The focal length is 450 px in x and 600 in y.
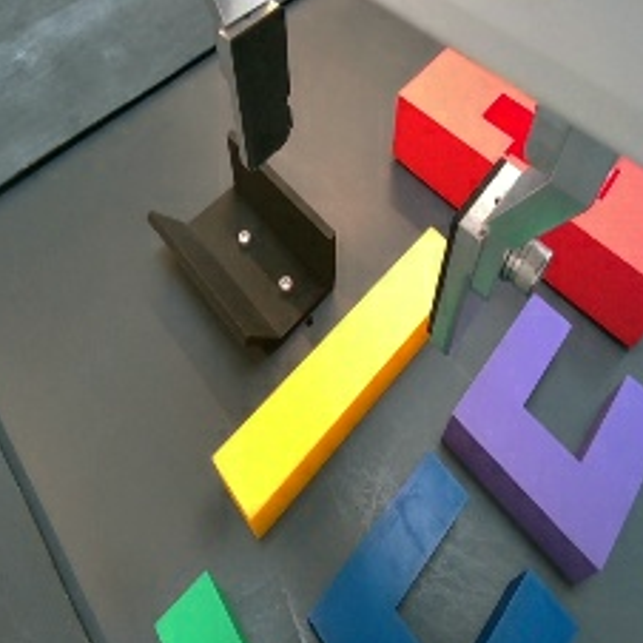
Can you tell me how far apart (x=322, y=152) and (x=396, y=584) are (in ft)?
0.964

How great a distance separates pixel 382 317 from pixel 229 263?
133 millimetres

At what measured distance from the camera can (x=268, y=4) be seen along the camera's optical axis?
5.91 inches

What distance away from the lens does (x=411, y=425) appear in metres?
0.305

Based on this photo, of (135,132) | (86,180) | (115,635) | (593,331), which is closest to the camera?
(115,635)

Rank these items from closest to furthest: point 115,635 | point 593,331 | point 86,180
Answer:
1. point 115,635
2. point 593,331
3. point 86,180

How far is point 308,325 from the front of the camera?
13.29 inches

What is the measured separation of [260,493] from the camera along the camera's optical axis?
0.249 m

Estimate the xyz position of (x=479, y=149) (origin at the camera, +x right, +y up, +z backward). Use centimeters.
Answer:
(12.3, 10.0, -34.1)

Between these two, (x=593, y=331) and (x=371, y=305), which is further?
(x=593, y=331)

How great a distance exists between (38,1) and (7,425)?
0.294 meters

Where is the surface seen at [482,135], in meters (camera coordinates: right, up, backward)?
(0.127, 0.111, -0.348)

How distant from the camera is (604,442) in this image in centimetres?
26.7

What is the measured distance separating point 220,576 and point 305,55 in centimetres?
40.2

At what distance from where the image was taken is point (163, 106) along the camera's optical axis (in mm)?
449

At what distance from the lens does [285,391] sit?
27.5 cm

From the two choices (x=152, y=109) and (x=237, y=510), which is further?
(x=152, y=109)

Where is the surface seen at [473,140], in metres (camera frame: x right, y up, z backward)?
(0.120, 0.107, -0.345)

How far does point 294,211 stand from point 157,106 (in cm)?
21.5

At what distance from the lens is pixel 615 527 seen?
246 mm

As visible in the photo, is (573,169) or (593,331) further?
(593,331)

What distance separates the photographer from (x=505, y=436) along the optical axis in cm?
26.9

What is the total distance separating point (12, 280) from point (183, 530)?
0.725 feet
